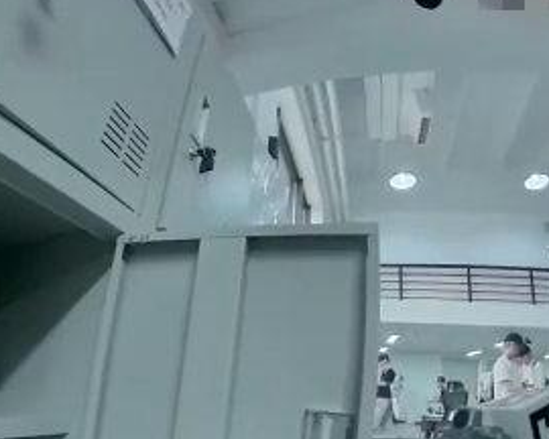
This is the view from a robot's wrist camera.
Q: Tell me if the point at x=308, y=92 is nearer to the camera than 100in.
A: No.
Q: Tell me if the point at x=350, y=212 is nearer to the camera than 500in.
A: Yes.
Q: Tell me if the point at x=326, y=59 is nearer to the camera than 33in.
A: No.
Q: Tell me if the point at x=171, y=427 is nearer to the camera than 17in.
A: Yes.
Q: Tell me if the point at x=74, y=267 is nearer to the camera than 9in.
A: No.
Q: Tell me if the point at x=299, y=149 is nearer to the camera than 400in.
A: Yes.
